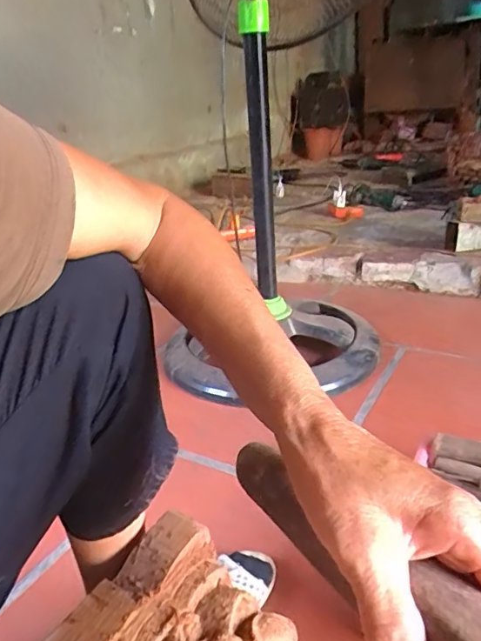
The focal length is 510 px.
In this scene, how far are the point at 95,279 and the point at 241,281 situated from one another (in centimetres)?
9.6

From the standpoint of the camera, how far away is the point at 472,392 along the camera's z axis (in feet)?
3.569

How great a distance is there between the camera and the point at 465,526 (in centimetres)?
20.6

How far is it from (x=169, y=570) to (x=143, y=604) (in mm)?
33

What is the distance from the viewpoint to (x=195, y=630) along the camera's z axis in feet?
1.205

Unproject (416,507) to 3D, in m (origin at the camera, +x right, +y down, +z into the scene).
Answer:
(0.073, 0.078, 0.213)

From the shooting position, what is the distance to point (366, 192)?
2.119 metres

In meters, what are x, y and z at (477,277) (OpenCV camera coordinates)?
(0.622, -0.114, 1.359)

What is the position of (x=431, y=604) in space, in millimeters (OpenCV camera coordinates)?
(76, 112, 202)

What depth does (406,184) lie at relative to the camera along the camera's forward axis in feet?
8.304

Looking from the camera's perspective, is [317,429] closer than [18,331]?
Yes

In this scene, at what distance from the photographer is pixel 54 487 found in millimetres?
348

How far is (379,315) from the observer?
4.873ft

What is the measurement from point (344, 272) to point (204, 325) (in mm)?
1265

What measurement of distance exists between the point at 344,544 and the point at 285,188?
99.51 inches

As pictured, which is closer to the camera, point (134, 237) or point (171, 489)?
point (134, 237)

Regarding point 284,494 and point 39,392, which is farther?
point 39,392

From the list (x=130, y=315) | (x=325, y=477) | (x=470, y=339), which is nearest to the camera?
(x=325, y=477)

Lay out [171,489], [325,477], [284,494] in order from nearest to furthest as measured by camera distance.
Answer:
[325,477] → [284,494] → [171,489]

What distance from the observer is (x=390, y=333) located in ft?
4.795

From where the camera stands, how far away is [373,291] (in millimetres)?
1518

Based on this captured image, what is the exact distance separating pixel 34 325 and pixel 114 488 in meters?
0.149

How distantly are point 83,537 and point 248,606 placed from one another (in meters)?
0.145
